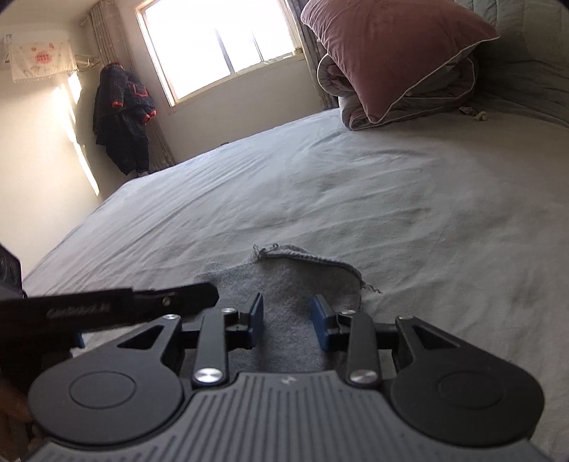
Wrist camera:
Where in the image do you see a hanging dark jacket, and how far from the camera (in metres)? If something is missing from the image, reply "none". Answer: (122, 117), 1.83 meters
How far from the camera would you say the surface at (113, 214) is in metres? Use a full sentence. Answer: Seen from the camera, the surface at (113, 214) lies at a depth of 0.95 meters.
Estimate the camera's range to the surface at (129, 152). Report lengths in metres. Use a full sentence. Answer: The picture puts the surface at (129, 152) at a depth of 1.97 meters.
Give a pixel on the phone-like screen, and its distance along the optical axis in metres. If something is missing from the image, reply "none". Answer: none
